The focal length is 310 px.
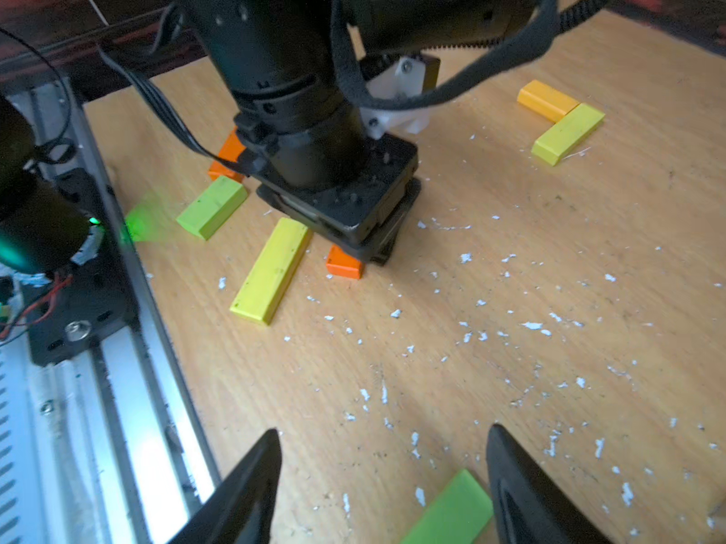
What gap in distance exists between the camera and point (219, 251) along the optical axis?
28.8 centimetres

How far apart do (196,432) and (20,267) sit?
188mm

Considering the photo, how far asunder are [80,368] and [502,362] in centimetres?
31.8

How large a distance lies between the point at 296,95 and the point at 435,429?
200mm

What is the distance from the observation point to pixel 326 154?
0.155 metres

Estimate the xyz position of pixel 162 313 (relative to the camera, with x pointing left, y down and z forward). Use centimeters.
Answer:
(16.6, 3.2, 26.2)

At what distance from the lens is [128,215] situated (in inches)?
12.46

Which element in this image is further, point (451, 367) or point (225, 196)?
point (225, 196)

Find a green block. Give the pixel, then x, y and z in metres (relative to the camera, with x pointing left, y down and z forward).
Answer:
[449, 509], at (-0.050, 0.127, 0.174)

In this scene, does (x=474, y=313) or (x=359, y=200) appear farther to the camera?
(x=474, y=313)

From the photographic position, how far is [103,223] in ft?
0.968

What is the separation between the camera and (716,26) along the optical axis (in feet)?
1.252

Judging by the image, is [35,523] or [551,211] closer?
[35,523]

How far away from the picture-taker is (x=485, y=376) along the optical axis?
0.711ft

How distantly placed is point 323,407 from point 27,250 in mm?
252

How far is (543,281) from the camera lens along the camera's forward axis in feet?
0.810

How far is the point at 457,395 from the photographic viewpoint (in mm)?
212

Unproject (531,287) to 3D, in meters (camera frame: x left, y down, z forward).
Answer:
(-0.140, 0.012, 0.245)
